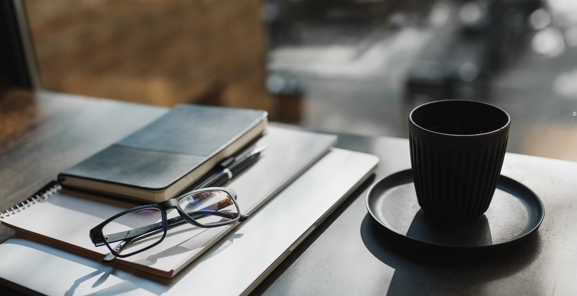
the black tea cup and saucer @ (456, 183) camera range: 21.4 in
distance from the ribbed black cup @ (457, 156) to the black tea cup and saucer @ (456, 183): 1.0 in
the pen @ (233, 168) farther than the black saucer @ (461, 237) by: 4.1 in
the notebook @ (167, 153) camera range: 26.7 in
camera depth of the eyeglasses: 22.5 in
point-to-point distance the eyeglasses @ (156, 223)–the pen @ (233, 168): 4.5 in
camera depth of the ribbed black cup @ (457, 156): 20.9 in
pixel (146, 241) distance from viewpoint: 21.8 in
